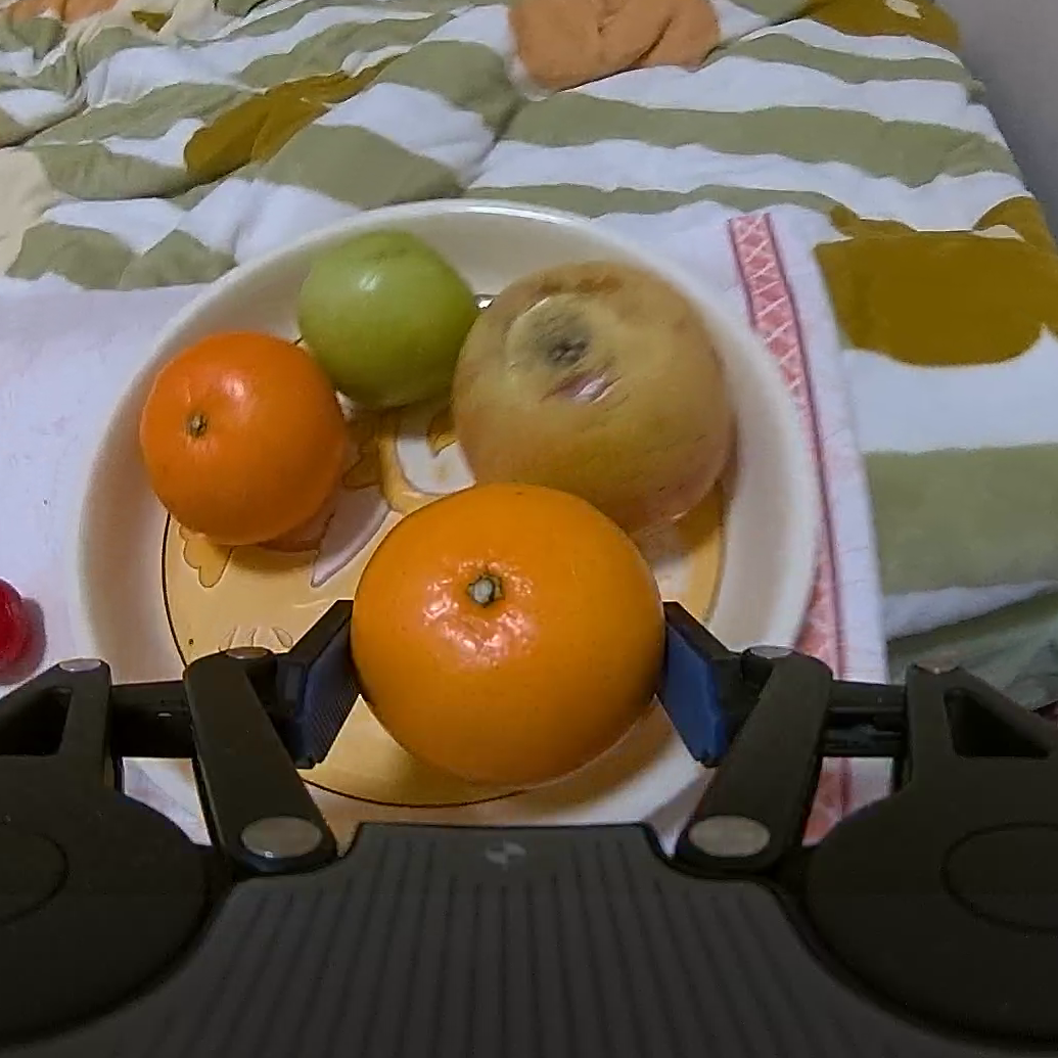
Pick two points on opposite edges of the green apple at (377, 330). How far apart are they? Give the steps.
Actual size ~ 4.9 cm
Endpoints: (351, 400), (414, 235)
Size in the image = sqrt((414 - 351)**2 + (400 - 235)**2) = 177 px
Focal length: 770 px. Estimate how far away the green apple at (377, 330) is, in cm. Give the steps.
Distance from the camera = focal length * actual size / size in the image = 770 * 4.9 / 177 = 21.3 cm
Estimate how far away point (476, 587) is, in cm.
11.1
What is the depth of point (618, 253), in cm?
22.8
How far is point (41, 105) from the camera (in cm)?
73.3
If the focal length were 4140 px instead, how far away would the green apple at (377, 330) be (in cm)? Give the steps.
Distance from the camera = focal length * actual size / size in the image = 4140 * 4.9 / 177 = 114.6 cm
